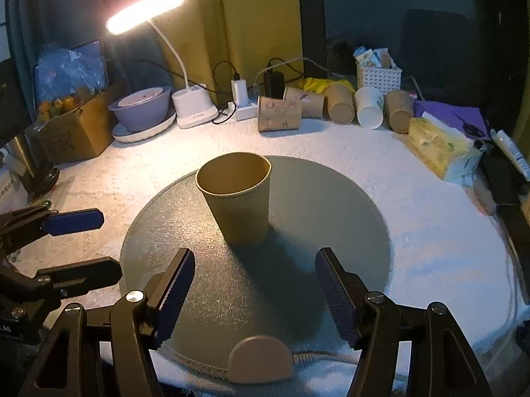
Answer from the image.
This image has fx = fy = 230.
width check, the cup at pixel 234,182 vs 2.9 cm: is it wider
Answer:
yes
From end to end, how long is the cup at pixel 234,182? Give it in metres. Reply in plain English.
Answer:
From one end to the other, the cup at pixel 234,182 is roughly 0.095 m.
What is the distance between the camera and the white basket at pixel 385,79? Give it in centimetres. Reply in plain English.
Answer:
Along the camera's viewing axis, the white basket at pixel 385,79 is 40.8 cm out.
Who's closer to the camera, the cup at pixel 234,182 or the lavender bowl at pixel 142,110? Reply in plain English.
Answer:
Of the cup at pixel 234,182 and the lavender bowl at pixel 142,110, the one in front from the camera's view is the cup.
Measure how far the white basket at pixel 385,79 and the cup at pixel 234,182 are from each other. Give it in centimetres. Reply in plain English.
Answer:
Taking depth into account, the white basket at pixel 385,79 and the cup at pixel 234,182 are 42.6 cm apart.
